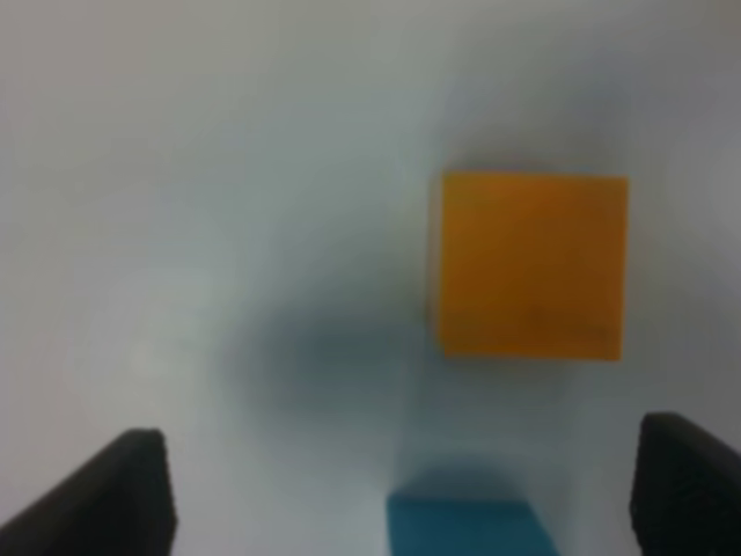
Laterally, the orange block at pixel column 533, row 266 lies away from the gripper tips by 34 mm right.
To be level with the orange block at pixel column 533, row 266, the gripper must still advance 42 mm.
